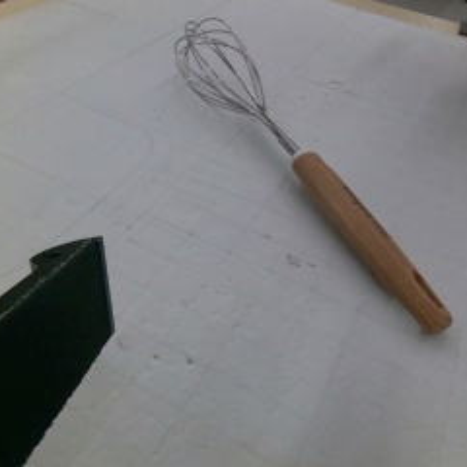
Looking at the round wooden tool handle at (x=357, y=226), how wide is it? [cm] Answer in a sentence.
A gripper closing on the round wooden tool handle at (x=357, y=226) needs an opening of about 1.7 cm.

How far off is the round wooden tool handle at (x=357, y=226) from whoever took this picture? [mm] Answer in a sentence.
In camera coordinates, the round wooden tool handle at (x=357, y=226) has a depth of 215 mm.

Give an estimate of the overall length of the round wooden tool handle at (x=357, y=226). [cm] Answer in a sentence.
The estimate for the length of the round wooden tool handle at (x=357, y=226) is 12.1 cm.

